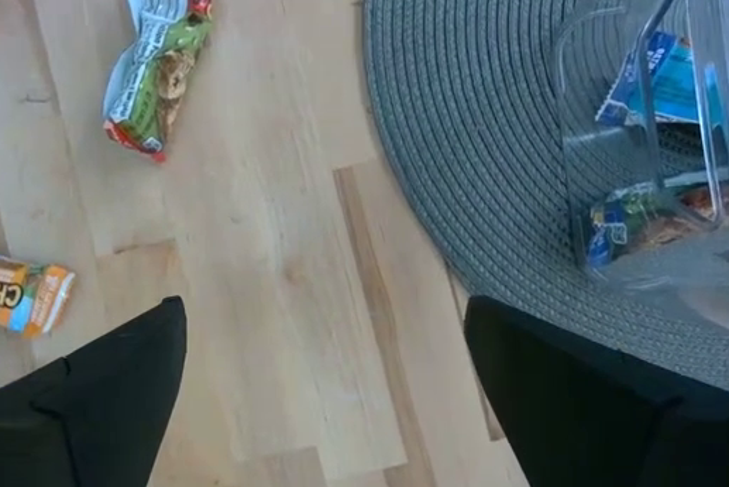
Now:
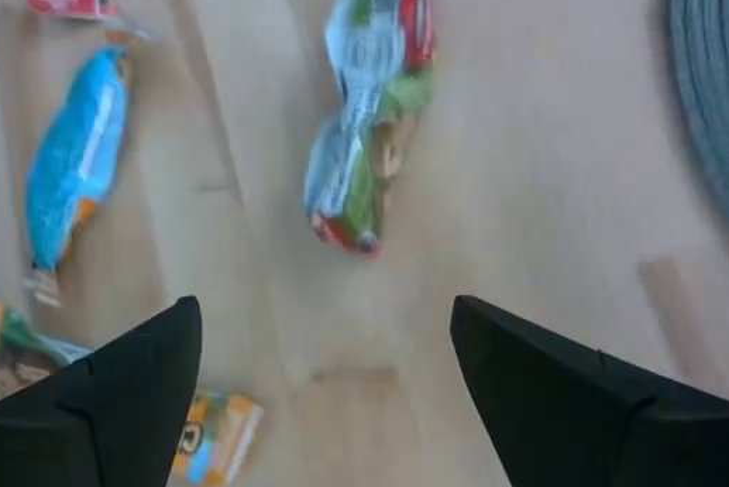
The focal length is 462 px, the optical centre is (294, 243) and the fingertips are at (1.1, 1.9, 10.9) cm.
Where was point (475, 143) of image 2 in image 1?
[238, 79]
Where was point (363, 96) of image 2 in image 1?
[152, 32]
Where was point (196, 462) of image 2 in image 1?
[18, 315]
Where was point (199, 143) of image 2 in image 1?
[21, 60]
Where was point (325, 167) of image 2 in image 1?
[120, 87]
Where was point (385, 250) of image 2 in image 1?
[171, 156]
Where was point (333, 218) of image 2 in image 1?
[121, 123]
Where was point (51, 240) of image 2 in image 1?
out of view
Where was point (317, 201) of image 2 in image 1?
[111, 111]
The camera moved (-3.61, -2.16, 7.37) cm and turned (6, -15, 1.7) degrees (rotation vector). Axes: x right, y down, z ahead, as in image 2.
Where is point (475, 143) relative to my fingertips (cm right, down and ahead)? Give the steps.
Same point in image 1: (238, 79)
Lens distortion: small
With the camera's turn undone = (238, 79) rotated by (-6, 15, -1.7) degrees = (356, 132)
Parallax in x = 356 - 475 = -119 px
Pixels from centre = 356 - 294 = 62 px
Depth = (focal length * move right - pixels from centre * move ahead) / parallax = (462 * (-3.61) - 62 * 7.37) / (-119) = (-1667.82 - 456.94) / (-119) = -2124.76 / (-119) = 17.9 cm
Right of the camera = (x - centre x) * depth / focal length = (475 - 294) * 17.9 / 462 = 7.0 cm
Down from the camera = (y - centre y) * depth / focal length = (143 - 243) * 17.9 / 462 = -3.9 cm
From the fingertips = (right, down, depth) - fingertips = (7.0, -3.9, 17.9) - (1.1, 1.9, 10.9) = (5.9, -5.8, 7.0) cm
Would the fingertips close on that exact spot? no
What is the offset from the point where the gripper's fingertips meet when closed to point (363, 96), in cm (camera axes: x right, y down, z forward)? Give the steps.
Same point in image 1: (152, 32)
Lens distortion: small
With the camera's turn undone = (152, 32) rotated by (-6, 15, -1.7) degrees = (275, 98)
Parallax in x = 275 - 363 = -88 px
Pixels from centre = 275 - 294 = -19 px
Depth = (focal length * move right - pixels from centre * move ahead) / parallax = (462 * (-3.61) - (-19) * 7.37) / (-88) = (-1667.82 - (-140.03)) / (-88) = -1527.79 / (-88) = 17.4 cm
Right of the camera = (x - centre x) * depth / focal length = (363 - 294) * 17.4 / 462 = 2.6 cm
Down from the camera = (y - centre y) * depth / focal length = (96 - 243) * 17.4 / 462 = -5.5 cm
From the fingertips = (right, down, depth) - fingertips = (2.6, -5.5, 17.4) - (1.1, 1.9, 10.9) = (1.5, -7.4, 6.5) cm
Would the fingertips close on that exact spot? no
